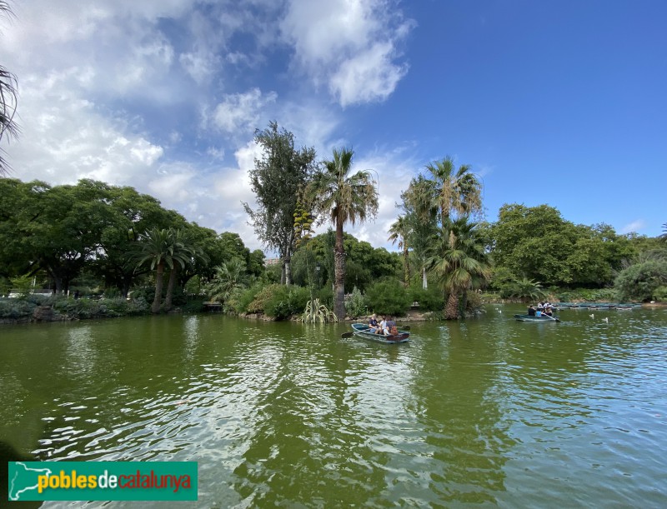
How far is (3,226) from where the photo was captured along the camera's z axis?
29.1m

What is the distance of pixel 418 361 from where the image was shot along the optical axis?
12477 millimetres

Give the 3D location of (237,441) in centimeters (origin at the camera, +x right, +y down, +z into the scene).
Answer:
(-177, 344, 621)

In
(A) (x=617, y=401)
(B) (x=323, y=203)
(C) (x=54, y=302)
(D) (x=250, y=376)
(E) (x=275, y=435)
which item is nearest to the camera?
(E) (x=275, y=435)

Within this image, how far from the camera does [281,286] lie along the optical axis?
2803 centimetres

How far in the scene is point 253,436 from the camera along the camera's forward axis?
643 cm

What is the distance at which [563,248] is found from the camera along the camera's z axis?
48625 millimetres

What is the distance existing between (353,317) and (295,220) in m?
10.3

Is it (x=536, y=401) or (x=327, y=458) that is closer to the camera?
(x=327, y=458)

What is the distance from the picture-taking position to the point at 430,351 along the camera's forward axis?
46.7 ft

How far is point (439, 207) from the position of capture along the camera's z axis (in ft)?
88.5

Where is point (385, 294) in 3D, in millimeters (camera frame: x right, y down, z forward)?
(3859, 2964, 24984)

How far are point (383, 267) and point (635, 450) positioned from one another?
4056 centimetres

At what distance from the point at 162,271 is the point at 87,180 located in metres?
12.3

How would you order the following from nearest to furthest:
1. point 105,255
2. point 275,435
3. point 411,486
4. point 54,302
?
point 411,486
point 275,435
point 54,302
point 105,255

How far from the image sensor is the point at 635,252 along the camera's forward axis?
166 ft

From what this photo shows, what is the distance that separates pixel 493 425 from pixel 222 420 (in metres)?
5.60

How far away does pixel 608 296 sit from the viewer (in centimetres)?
4400

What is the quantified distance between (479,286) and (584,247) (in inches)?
1308

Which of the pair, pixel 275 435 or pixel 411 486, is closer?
pixel 411 486

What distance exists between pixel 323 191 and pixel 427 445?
1993cm

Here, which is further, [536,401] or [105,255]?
[105,255]

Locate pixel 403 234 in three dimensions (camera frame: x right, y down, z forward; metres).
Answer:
(6.84, -1.94, 32.75)
